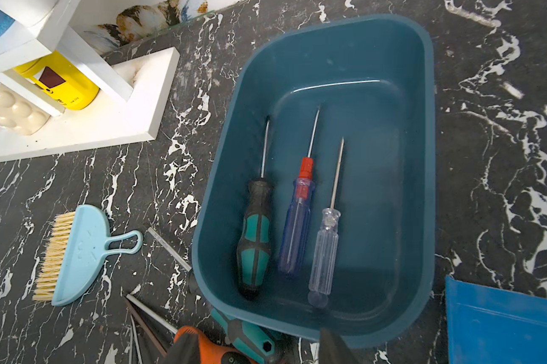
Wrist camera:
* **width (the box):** 7 inches.
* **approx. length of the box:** 10 inches.
